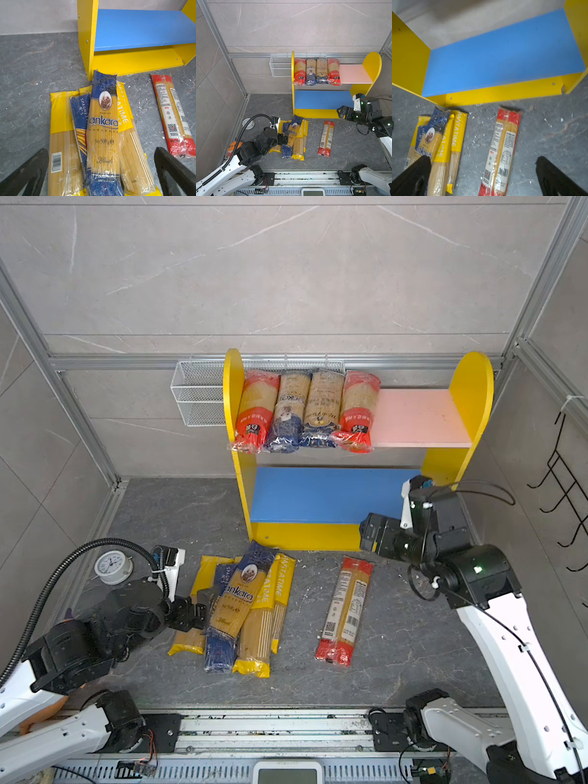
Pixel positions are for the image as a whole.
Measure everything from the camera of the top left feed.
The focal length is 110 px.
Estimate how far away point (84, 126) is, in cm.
28.3
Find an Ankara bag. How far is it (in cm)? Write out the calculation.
Pixel: (103, 129)
Endpoints: (86, 134), (118, 132)
Size in pixels = sqrt((118 - 86)^2 + (134 - 132)^2) = 32 px
Real size ≈ 7.7 cm
Depth = focal length * real size / size in pixels = 110 * 7.7 / 32 = 26.5 cm
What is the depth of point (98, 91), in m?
0.314
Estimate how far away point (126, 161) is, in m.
0.263
